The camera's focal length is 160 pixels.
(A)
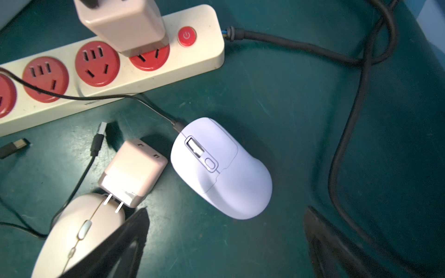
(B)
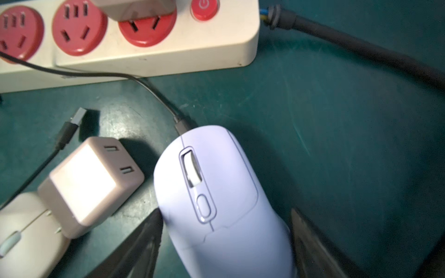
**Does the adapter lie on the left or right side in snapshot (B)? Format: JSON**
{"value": "left"}

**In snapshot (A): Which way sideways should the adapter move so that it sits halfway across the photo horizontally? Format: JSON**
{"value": "right"}

